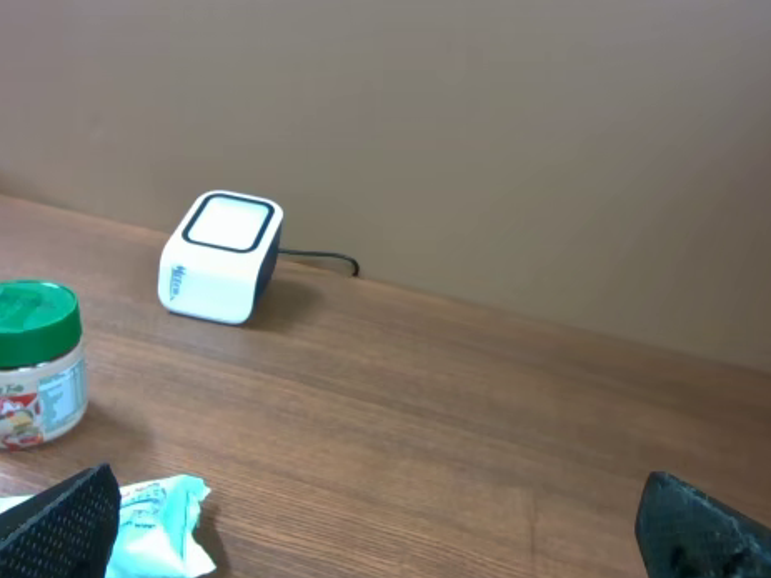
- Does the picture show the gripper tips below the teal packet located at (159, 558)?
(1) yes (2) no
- (2)
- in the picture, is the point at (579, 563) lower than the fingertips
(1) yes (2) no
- (1)
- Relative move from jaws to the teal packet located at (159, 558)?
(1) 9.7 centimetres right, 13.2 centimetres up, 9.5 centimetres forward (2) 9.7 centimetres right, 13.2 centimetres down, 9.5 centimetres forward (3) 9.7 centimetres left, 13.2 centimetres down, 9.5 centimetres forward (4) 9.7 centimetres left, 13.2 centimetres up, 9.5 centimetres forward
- (3)
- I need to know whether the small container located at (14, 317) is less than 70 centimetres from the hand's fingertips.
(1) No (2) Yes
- (2)
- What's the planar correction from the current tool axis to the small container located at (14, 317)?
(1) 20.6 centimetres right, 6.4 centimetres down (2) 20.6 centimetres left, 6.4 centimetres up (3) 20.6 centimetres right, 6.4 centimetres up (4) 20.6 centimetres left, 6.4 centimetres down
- (4)
